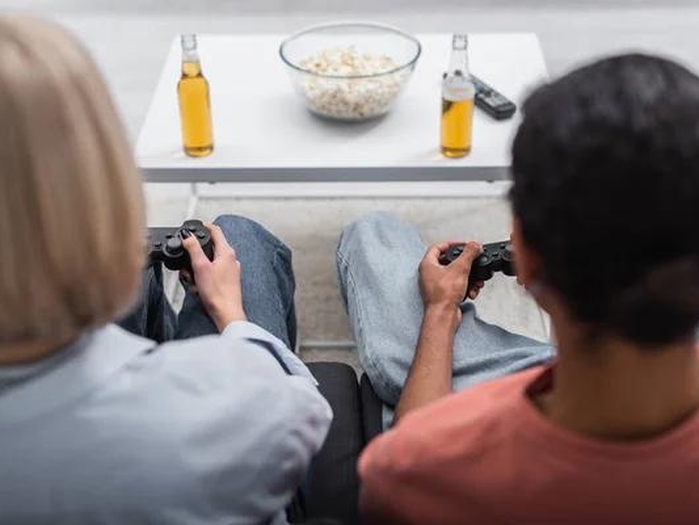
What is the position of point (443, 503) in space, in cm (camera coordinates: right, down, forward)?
(8, 20, 77)

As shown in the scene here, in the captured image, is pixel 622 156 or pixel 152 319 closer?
pixel 622 156

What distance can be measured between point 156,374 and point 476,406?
276 millimetres

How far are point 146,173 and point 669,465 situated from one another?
1.18 m

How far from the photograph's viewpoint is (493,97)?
5.91ft

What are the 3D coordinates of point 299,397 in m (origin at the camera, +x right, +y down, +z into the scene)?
(-0.05, 0.13, 0.93)

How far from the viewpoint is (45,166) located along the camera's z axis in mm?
687

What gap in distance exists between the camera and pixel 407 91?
6.18 feet

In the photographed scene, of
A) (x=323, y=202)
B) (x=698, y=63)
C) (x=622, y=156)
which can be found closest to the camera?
(x=622, y=156)

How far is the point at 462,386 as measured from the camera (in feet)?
4.16

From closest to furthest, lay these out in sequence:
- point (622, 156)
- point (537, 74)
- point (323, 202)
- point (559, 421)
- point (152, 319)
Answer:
1. point (622, 156)
2. point (559, 421)
3. point (152, 319)
4. point (537, 74)
5. point (323, 202)

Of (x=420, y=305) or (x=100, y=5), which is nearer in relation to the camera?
(x=420, y=305)

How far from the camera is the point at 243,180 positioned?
1.68 m

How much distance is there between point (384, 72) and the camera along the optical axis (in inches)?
66.7

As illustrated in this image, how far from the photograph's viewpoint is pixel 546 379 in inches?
31.9

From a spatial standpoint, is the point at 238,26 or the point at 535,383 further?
the point at 238,26

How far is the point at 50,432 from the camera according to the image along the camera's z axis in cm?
75

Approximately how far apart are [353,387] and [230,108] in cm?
74

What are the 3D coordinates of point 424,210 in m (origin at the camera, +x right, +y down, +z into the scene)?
(0.18, -0.13, 2.33)

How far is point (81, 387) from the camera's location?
0.77 metres

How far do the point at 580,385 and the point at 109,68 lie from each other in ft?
8.53

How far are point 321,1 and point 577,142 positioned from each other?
9.73 feet

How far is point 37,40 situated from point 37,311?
0.21 meters
